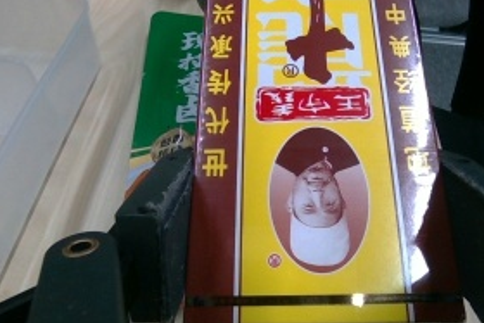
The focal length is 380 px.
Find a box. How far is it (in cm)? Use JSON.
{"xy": [322, 246], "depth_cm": 7.4}
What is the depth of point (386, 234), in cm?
7.5
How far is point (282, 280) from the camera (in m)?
0.071
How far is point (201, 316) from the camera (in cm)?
7.0
